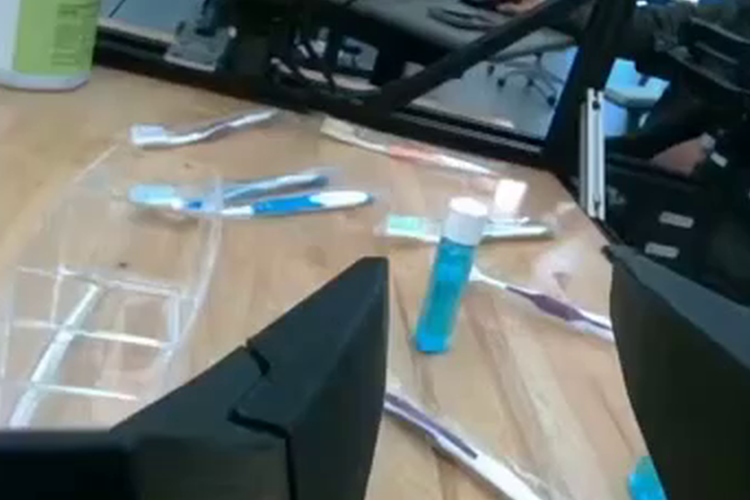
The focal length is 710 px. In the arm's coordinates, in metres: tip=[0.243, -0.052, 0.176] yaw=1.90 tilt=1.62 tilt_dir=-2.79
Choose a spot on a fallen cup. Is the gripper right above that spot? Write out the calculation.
Fallen cup: pixel (84, 319)
Going straight down, the gripper lands: below the image
Gap right in the image: about -0.142 m
Gap up in the image: about 0.216 m
Image right, in the arm's axes = (cos(yaw), sin(yaw)) = (cos(1.90), sin(1.90)) = (-0.323, 0.946)
Image up, in the arm's axes = (-sin(yaw), cos(yaw)) = (-0.946, -0.323)
Move = gap right * image right + gap up * image up = -0.142 * (-0.323, 0.946) + 0.216 * (-0.946, -0.323) = (-0.158, -0.204) m
Goal = tip + move = (0.243, -0.052) + (-0.158, -0.204) = (0.085, -0.256) m
Distance to move = sqrt((-0.158)^2 + (-0.204)^2) = 0.258 m
Lined up (within 0.02 m)? 0.258 >= 0.02, so no
